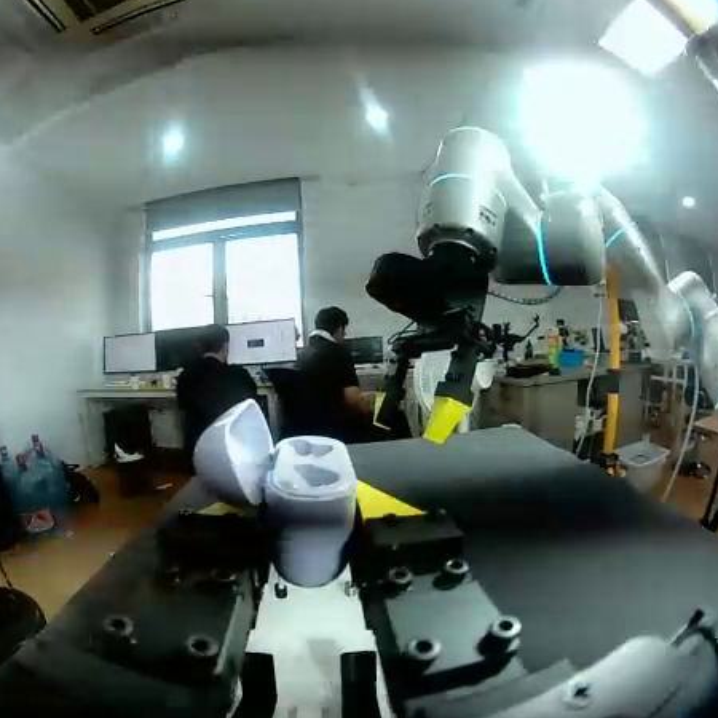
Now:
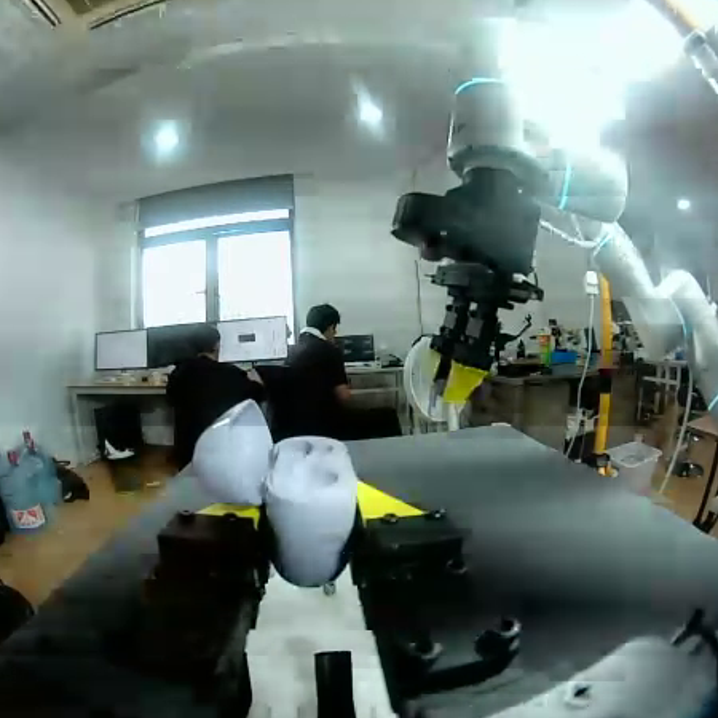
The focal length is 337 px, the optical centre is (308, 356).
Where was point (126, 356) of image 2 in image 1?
[135, 359]
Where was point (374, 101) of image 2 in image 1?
[380, 103]
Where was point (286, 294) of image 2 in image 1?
[294, 296]
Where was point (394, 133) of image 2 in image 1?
[401, 135]
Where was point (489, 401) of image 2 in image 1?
[498, 402]
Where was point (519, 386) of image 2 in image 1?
[527, 387]
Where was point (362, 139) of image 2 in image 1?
[369, 142]
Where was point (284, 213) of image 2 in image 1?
[292, 215]
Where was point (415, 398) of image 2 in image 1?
[424, 399]
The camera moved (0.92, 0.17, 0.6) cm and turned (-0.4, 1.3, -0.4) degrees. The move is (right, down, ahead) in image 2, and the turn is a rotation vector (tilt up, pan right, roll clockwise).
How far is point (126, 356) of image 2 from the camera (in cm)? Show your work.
Same point in image 1: (135, 359)
Lens distortion: too large to triangulate
Depth ≈ 260.9 cm
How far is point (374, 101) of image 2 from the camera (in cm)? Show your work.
Same point in image 1: (380, 103)
Lens distortion: too large to triangulate
Depth ≈ 197.1 cm
